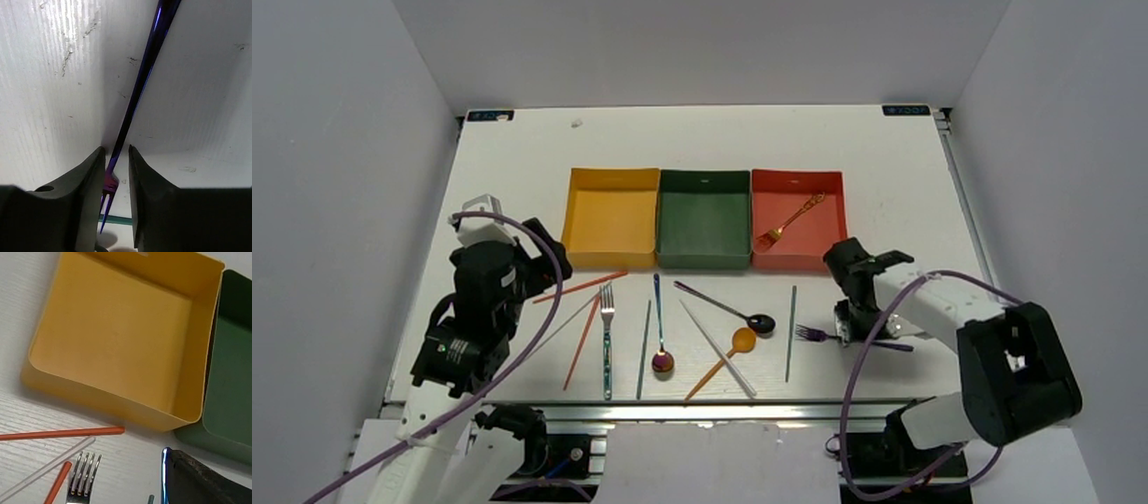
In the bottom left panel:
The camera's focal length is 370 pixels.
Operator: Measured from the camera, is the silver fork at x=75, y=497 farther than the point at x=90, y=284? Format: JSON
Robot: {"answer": false}
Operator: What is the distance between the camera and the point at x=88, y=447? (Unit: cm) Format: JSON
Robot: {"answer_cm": 37.9}
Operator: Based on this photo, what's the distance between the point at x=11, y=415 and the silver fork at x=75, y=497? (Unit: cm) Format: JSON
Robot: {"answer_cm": 10.4}
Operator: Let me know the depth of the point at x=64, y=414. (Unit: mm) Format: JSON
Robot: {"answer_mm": 380}
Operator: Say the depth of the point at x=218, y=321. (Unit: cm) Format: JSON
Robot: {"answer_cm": 51.1}
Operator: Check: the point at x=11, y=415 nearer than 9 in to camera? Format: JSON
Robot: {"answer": false}
